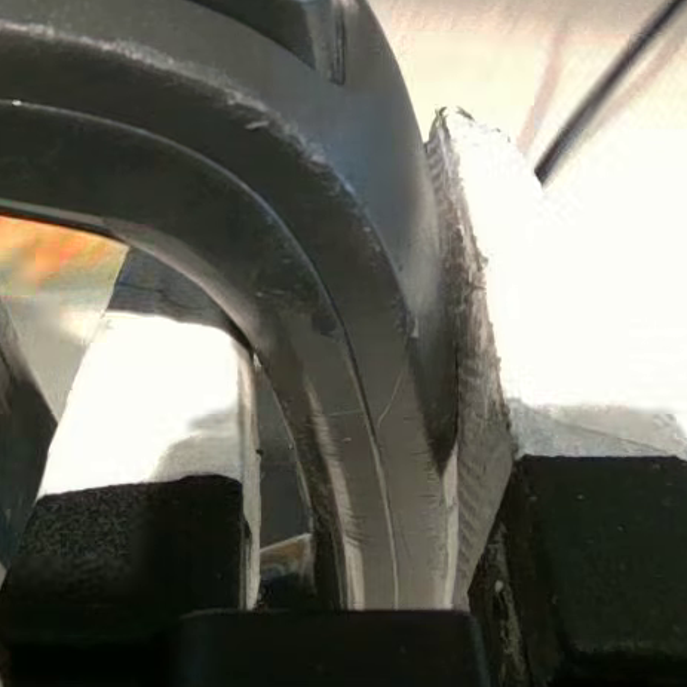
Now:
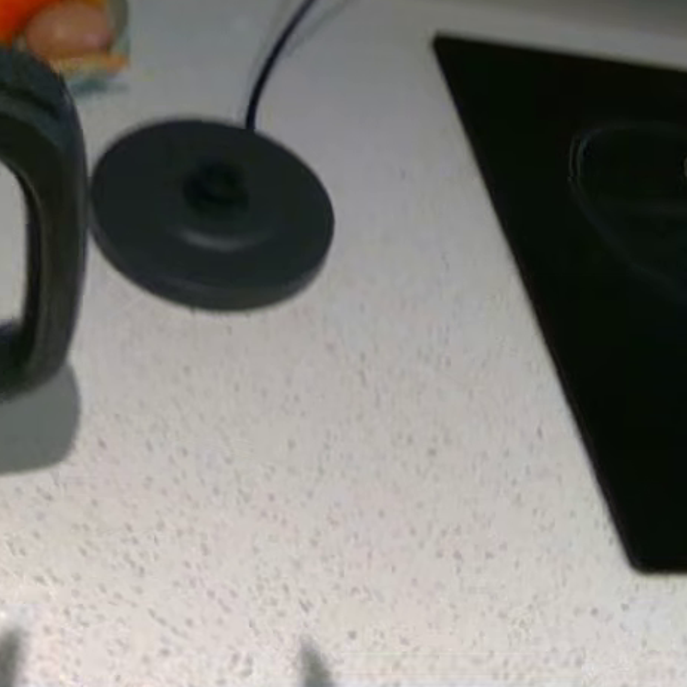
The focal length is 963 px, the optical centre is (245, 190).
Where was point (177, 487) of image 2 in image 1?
out of view
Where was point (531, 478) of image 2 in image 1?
out of view
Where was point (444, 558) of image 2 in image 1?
out of view
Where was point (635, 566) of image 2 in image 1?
out of view
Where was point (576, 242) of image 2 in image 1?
out of view
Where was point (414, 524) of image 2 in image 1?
out of view
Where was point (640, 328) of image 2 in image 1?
out of view
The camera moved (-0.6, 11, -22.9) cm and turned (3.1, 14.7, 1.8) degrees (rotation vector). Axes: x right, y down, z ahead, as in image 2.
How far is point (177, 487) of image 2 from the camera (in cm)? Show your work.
Same point in image 1: out of view, so can't triangulate
Depth ~ 41.9 cm
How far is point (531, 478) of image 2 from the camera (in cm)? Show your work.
Same point in image 1: out of view, so can't triangulate
Depth ~ 46.4 cm
